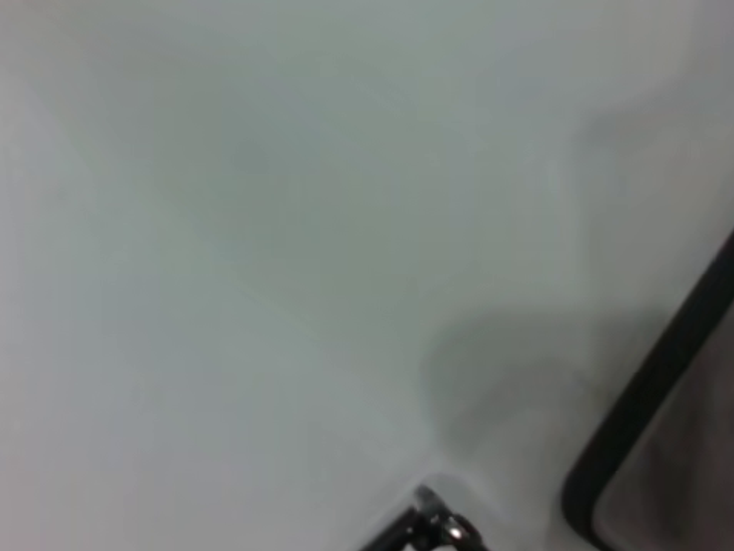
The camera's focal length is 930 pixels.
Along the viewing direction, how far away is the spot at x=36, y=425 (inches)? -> around 7.4 in
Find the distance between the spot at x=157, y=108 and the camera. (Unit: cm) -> around 19.0 cm
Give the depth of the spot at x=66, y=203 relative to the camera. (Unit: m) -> around 0.187 m
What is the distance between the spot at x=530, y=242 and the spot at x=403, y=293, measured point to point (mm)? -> around 31 mm
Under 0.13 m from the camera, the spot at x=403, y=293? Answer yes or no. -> no
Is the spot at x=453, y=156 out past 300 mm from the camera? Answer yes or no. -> no
